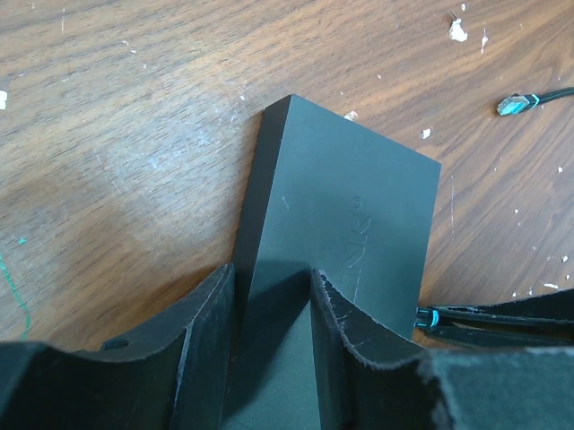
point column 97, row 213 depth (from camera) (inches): 5.2
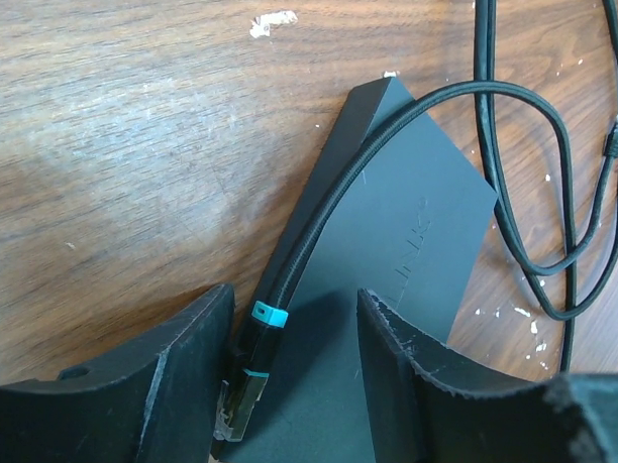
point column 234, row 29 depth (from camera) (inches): 5.8
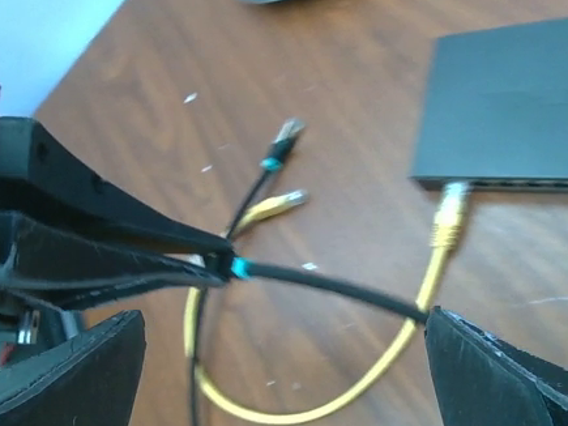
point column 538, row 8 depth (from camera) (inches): 13.5
